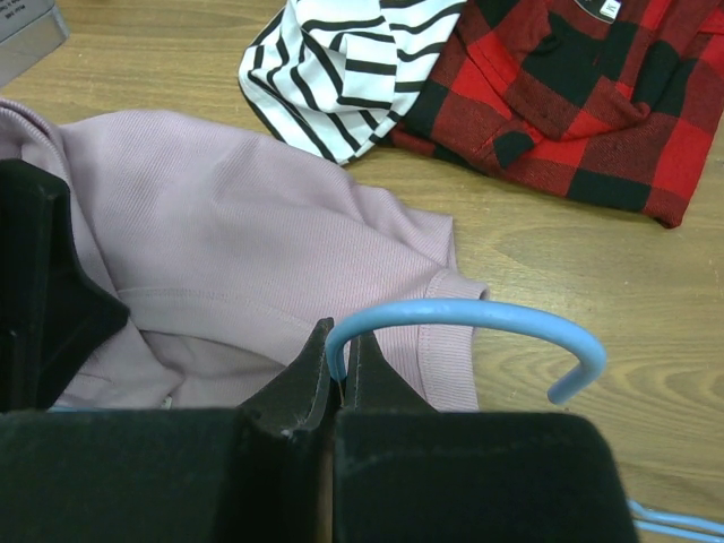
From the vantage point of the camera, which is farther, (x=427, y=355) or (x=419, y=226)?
(x=419, y=226)

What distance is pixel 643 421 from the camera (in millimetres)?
237

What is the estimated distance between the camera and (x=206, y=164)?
23.8 centimetres

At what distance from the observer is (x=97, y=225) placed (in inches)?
9.28

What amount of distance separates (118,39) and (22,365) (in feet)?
0.826

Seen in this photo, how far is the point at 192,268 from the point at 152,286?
0.078ft

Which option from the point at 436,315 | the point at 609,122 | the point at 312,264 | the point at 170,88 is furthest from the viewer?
the point at 170,88

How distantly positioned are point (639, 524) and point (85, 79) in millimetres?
432

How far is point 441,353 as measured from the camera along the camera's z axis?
192 mm

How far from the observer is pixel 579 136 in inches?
9.60

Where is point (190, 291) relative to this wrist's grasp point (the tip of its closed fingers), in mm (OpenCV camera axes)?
(-82, -11, 75)

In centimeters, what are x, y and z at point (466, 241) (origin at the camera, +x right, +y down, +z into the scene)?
(6.0, -1.9, 26.1)

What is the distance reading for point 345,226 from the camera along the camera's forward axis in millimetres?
221

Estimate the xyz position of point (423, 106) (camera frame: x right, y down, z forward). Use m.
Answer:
(0.032, -0.090, 0.239)

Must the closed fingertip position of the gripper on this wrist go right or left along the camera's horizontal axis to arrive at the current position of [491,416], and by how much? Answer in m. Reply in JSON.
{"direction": "right", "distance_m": 0.016}

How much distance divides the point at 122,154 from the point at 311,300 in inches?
5.40

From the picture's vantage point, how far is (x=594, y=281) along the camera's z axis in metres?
0.250

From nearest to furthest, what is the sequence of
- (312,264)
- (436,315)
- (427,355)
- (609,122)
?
(436,315) → (427,355) → (312,264) → (609,122)

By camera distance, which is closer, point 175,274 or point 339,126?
point 175,274

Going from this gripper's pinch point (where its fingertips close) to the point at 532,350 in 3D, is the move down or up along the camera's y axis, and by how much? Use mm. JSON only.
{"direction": "down", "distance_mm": 23}

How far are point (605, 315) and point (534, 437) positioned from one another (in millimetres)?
247

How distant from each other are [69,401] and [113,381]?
23 mm

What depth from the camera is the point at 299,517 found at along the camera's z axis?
63 mm

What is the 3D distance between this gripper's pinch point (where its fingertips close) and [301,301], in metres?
0.072

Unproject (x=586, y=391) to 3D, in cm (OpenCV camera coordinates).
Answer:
(12.1, 6.5, 24.1)

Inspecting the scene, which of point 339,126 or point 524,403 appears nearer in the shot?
point 524,403

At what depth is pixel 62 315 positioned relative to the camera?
18.3 cm
